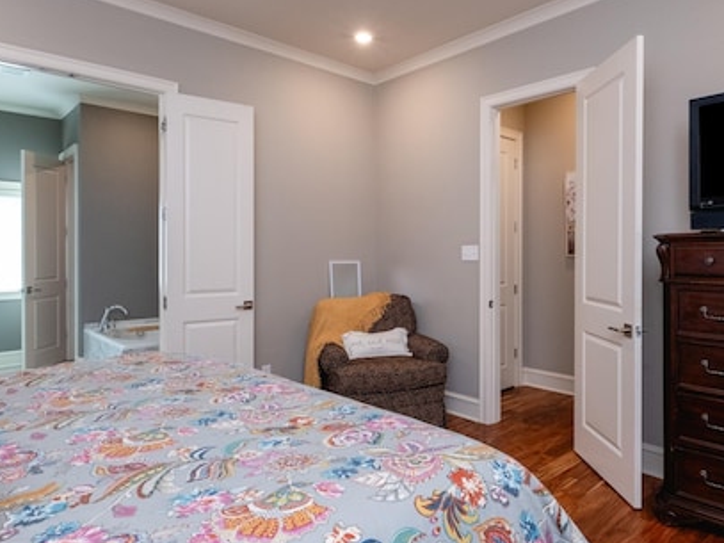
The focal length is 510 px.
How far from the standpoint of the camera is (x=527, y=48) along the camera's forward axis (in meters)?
3.25

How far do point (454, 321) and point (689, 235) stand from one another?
1.98 meters

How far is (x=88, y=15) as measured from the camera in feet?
10.2

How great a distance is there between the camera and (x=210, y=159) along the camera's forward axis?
3.49 metres

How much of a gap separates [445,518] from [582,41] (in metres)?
2.93

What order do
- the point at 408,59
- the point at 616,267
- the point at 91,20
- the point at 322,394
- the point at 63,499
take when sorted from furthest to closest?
the point at 408,59 → the point at 91,20 → the point at 616,267 → the point at 322,394 → the point at 63,499

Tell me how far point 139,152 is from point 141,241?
0.88m

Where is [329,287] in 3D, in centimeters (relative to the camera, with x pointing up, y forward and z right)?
(-13, 421, -24)

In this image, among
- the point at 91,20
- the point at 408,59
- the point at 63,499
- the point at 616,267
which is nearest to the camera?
the point at 63,499

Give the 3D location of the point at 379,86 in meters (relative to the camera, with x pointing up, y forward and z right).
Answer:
(1.58, 4.37, 0.17)

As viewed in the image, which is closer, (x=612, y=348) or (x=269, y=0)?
(x=612, y=348)

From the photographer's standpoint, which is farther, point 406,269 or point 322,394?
point 406,269

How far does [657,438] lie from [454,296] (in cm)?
164

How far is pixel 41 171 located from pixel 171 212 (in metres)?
2.77

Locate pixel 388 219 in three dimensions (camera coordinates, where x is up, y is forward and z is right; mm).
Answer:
(439, 4341, 245)

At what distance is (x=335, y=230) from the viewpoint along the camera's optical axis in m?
4.22

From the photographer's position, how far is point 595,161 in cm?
272

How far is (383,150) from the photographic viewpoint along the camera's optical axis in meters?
4.36

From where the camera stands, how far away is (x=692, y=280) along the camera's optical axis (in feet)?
6.86

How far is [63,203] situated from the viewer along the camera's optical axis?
5564 mm

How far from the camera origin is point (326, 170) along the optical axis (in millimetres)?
4154

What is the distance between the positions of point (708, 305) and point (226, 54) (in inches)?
130

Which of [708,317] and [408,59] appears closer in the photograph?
[708,317]
